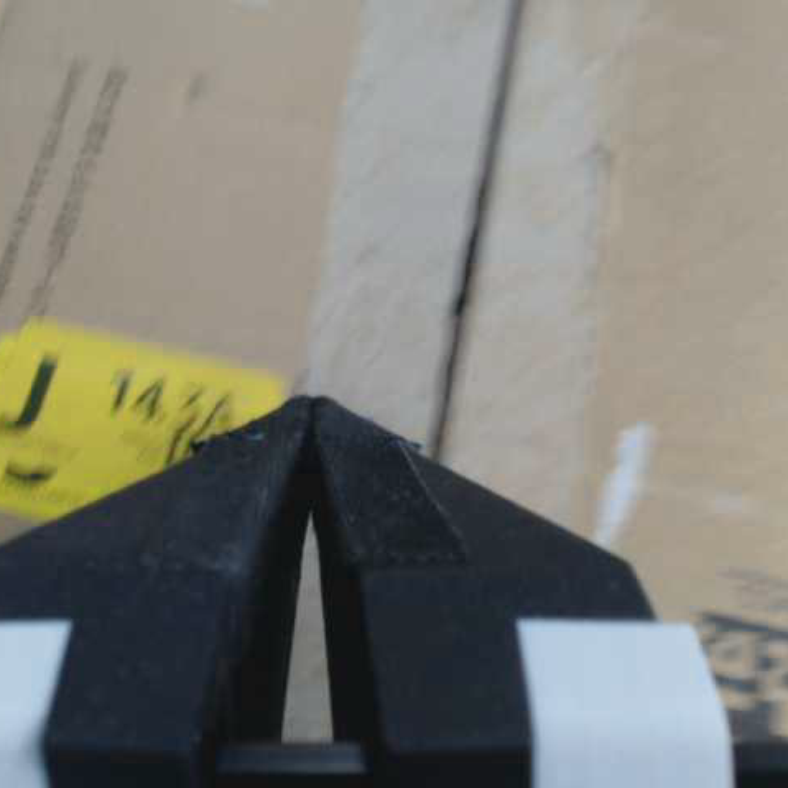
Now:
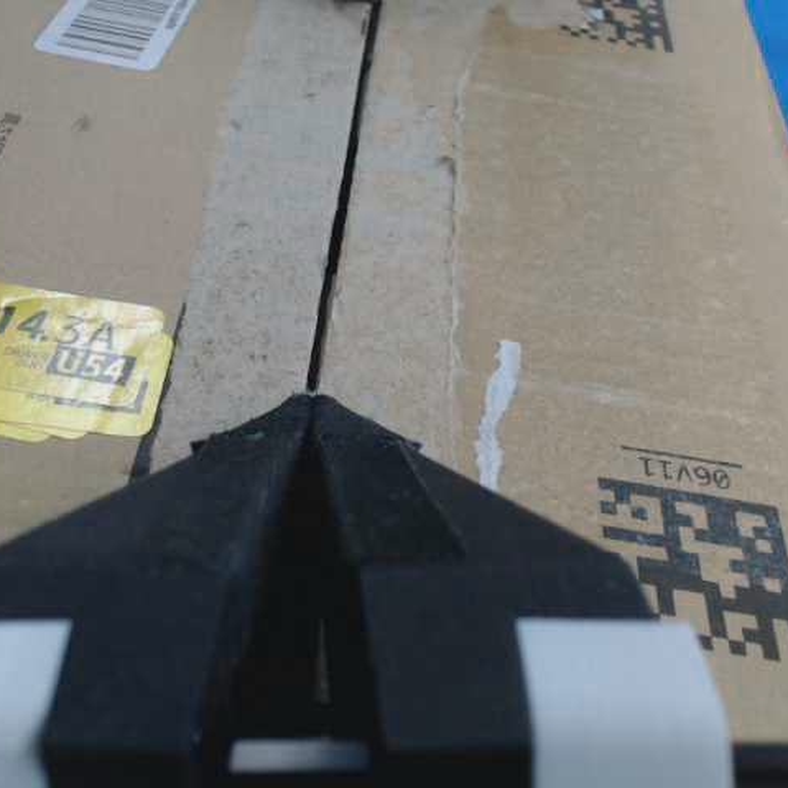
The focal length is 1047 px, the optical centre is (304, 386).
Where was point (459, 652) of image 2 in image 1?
on the gripper
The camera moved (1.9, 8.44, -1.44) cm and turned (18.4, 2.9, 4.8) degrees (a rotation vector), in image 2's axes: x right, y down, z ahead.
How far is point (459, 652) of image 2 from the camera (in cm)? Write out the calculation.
Same point in image 1: it moves with the camera, so can't triangulate
Depth by eye ≈ 6.9 cm
